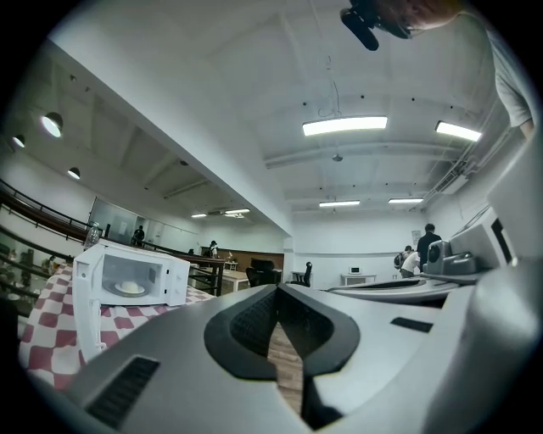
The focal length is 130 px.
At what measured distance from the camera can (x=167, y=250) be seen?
240.7 cm

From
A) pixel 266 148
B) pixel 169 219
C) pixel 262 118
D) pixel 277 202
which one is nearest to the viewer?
pixel 262 118

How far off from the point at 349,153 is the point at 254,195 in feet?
7.46

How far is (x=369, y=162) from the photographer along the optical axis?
8.625 feet

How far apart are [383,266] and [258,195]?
494.0 cm

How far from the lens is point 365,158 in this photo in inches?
101.51

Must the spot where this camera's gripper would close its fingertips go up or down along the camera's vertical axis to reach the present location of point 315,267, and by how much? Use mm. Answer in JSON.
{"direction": "down", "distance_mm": 1767}

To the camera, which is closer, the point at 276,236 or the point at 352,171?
the point at 352,171

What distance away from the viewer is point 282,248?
5.06 metres

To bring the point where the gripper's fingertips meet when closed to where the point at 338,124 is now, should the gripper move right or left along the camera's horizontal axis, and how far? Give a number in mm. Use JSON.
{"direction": "right", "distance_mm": 858}

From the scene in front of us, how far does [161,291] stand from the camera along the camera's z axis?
1.497ft

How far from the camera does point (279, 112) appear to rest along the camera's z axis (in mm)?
2003

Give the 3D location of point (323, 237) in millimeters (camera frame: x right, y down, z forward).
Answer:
(1919, 697, 4673)

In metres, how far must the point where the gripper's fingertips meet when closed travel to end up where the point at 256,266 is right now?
1.66

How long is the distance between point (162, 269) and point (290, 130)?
9.700ft

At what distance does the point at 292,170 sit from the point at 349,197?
2039 mm

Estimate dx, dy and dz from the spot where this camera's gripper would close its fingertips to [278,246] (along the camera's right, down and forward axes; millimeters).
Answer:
(218, 1061, 5144)

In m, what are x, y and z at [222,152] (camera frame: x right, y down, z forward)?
(-0.799, -1.069, 1.815)

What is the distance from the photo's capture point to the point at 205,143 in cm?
150.2

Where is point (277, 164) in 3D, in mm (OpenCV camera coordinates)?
(93, -1372, 3057)

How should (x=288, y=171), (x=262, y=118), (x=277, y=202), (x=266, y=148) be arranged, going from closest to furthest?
(x=262, y=118), (x=266, y=148), (x=288, y=171), (x=277, y=202)

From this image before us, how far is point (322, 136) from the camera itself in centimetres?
231.3

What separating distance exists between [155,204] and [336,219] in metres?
7.69

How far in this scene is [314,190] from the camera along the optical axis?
4.12 m

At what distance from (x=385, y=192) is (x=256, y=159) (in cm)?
394.7

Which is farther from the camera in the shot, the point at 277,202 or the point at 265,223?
the point at 265,223
